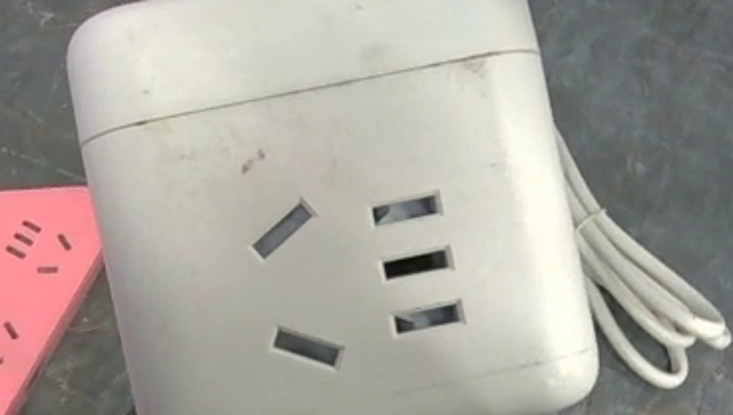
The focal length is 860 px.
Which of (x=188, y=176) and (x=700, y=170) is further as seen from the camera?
(x=700, y=170)

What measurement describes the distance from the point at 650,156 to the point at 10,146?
0.313m

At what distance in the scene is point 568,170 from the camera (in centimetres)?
41.2

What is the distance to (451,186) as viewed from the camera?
0.328 feet

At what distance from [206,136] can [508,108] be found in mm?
35

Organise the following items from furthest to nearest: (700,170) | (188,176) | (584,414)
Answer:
1. (700,170)
2. (584,414)
3. (188,176)

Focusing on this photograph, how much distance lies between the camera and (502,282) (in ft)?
0.325

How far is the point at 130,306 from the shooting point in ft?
0.317

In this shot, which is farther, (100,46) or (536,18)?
(536,18)

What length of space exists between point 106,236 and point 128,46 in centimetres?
2.2

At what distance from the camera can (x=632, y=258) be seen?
1.280ft

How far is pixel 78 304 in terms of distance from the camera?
0.345 m

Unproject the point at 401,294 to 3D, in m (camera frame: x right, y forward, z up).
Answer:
(0.004, 0.098, -0.010)

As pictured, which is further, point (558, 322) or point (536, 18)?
point (536, 18)

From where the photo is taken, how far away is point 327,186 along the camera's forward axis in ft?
0.323

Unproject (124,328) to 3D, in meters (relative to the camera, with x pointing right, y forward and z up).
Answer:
(-0.028, 0.098, -0.014)

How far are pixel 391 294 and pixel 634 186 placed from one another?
0.367 metres

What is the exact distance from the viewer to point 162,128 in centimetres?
9.7

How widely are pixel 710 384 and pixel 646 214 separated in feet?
0.288

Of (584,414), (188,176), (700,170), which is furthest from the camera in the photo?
(700,170)

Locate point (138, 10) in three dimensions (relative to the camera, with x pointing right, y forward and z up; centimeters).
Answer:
(-2.6, 10.1, 2.2)

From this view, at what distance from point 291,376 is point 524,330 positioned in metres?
0.027

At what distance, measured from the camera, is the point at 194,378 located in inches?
3.75
